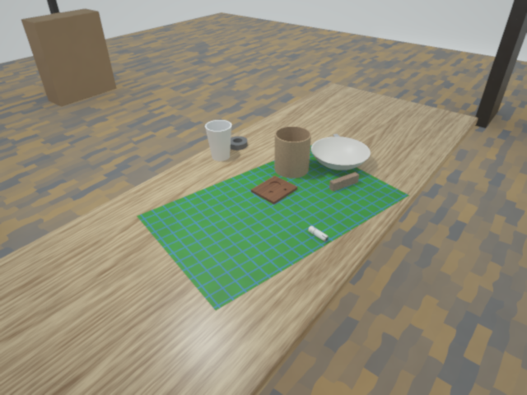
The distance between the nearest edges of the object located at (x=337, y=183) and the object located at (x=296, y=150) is 9.3 cm.
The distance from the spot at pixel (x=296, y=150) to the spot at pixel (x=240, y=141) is 28.0 cm.
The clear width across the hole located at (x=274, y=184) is 3.2 cm.
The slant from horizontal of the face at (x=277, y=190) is 5 degrees.
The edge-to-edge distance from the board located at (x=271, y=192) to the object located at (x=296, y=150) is 2.1 cm.
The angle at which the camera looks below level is 36 degrees.
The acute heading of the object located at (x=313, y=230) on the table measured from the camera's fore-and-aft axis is 43 degrees.
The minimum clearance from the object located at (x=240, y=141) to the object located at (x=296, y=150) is 14.1 cm.
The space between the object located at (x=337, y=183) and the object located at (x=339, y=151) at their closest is 2.1 cm.
